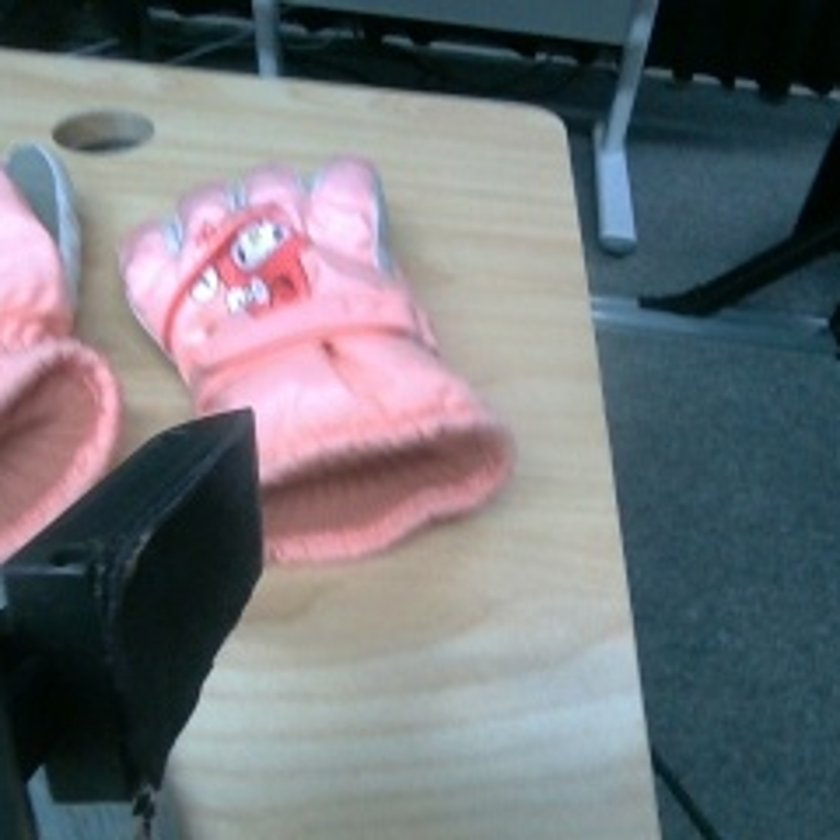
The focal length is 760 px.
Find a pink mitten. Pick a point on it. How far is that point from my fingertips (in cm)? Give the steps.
Where the fingertips would meet: at (542, 463), depth ≈ 11.2 cm
Pink mitten: at (267, 299), depth ≈ 25.2 cm
Forward = object depth - fingertip depth = 25.2 - 11.2 = 14.0 cm
Right of the fingertips ≈ -8.0 cm
Down from the fingertips ≈ -4.6 cm
Straight-line distance = sqrt(forward^2 + right^2 + down^2) = sqrt(14.0^2 + (-8.0)^2 + (-4.6)^2) = 16.8 cm
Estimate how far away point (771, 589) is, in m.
0.957
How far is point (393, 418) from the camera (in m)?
0.202
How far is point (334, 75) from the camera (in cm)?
181.3
